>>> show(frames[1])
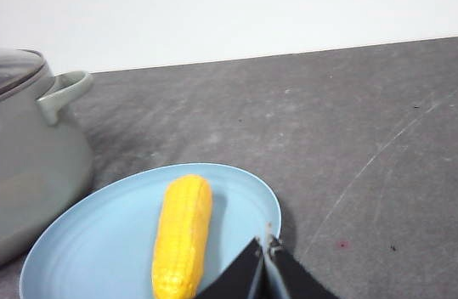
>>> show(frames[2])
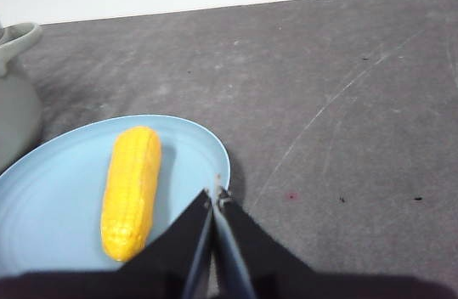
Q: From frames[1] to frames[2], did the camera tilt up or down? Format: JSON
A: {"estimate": "down"}
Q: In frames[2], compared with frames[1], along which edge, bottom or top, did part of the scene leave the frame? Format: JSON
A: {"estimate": "top"}
